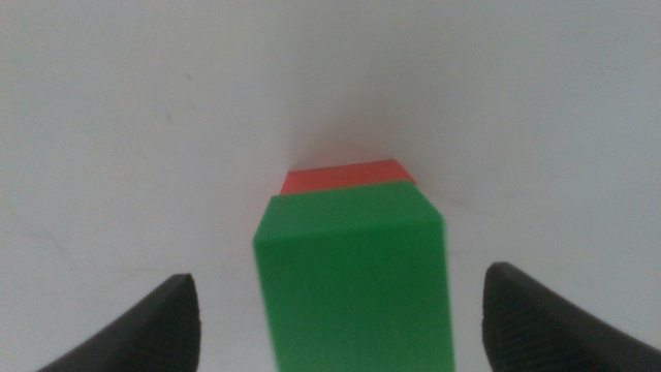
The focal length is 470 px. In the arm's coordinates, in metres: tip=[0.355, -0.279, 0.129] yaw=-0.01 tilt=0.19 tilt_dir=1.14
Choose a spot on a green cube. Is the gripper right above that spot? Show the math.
Green cube: pixel (355, 279)
Going straight down, the gripper lands at: (343, 301)
Error right in the image ~ 0.003 m
Error up in the image ~ 0.006 m
Image right, in the arm's axes = (cos(yaw), sin(yaw)) = (cos(-0.01), sin(-0.01)) = (1.000, -0.010)
Image up, in the arm's axes = (-sin(yaw), cos(yaw)) = (0.010, 1.000)
Move = error right * image right + error up * image up = 0.003 * (1.000, -0.010) + 0.006 * (0.010, 1.000) = (0.003, 0.006) m
Goal = tip + move = (0.355, -0.279) + (0.003, 0.006) = (0.358, -0.273) m
Distance to move = sqrt(0.003**2 + 0.006**2) = 0.007 m
Lined up (within 0.02 m)? 0.007 < 0.02, so yes
